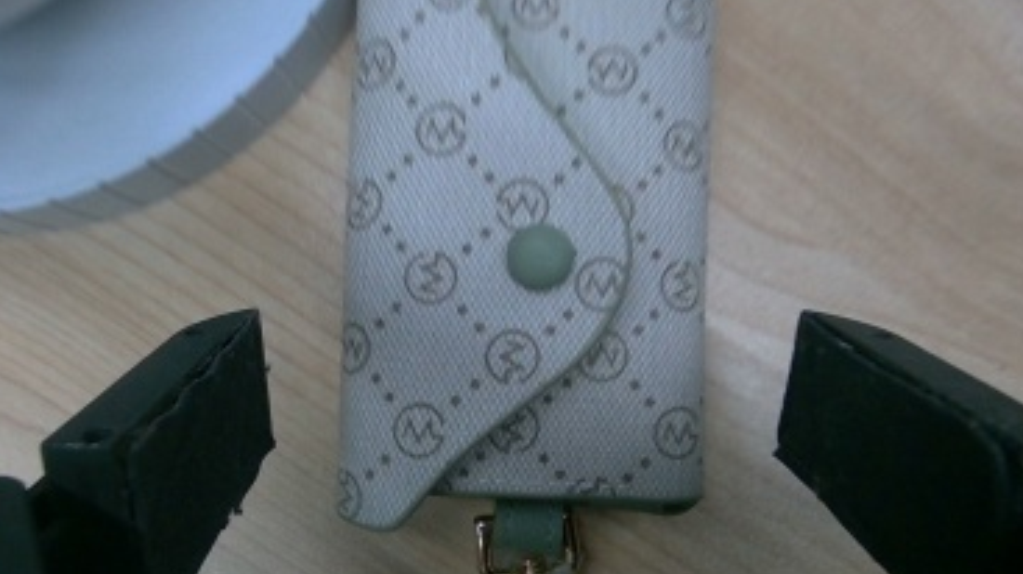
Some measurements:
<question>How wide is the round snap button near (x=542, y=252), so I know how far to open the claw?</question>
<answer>0.4 inches.</answer>
